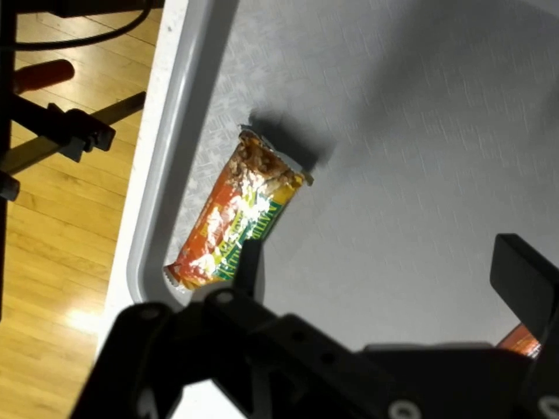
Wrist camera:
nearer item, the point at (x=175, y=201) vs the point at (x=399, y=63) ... the point at (x=399, y=63)
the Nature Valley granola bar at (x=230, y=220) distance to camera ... 9.9 in
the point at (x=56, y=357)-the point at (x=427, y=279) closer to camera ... the point at (x=427, y=279)
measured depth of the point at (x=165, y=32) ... 9.2 in
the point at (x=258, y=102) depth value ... 9.5 in
